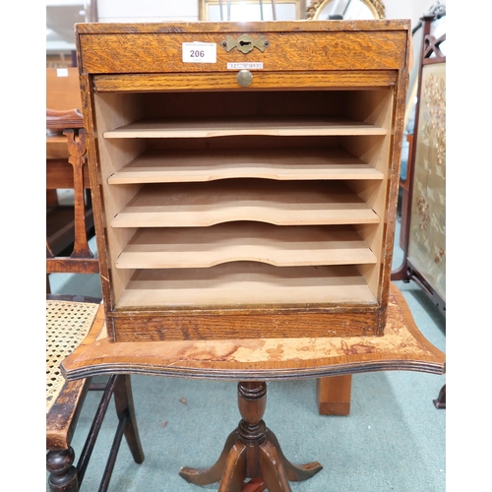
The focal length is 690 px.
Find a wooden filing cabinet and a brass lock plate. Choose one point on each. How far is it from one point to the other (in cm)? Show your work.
Wooden filing cabinet: pixel (244, 173), depth ≈ 83.9 cm
Brass lock plate: pixel (245, 43), depth ≈ 76.6 cm
Difference in the image plane ≈ 13.7 cm
Depth difference = 83.9 - 76.6 = 7.3 cm
Total distance = sqrt(difference in the image plane^2 + depth difference^2) = sqrt(13.7^2 + 7.3^2) = 15.5 cm
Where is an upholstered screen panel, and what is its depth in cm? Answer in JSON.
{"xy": [430, 181], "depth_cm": 164.9}
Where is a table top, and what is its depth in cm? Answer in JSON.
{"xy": [263, 355], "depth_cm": 85.2}
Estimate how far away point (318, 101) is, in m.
1.04
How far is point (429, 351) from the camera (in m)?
0.86
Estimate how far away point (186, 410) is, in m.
1.40
